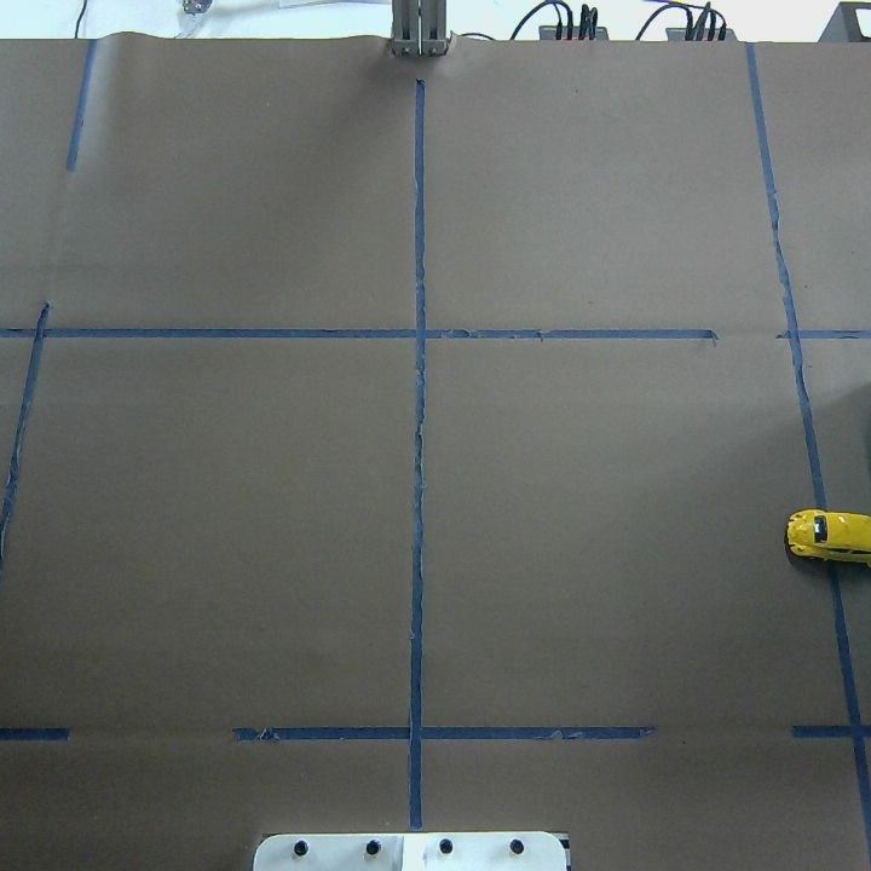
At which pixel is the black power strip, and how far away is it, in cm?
(714, 27), 112.9 cm
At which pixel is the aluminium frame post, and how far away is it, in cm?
(417, 27), 99.0 cm
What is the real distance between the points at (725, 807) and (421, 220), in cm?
65.8
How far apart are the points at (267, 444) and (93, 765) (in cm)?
32.8
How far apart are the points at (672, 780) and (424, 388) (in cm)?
43.5
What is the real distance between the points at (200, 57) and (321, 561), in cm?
64.4
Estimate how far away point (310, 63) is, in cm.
102.6
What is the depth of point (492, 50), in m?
1.036
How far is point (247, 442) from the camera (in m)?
0.854
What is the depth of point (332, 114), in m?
0.996
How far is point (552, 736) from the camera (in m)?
0.758
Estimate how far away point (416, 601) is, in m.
0.796
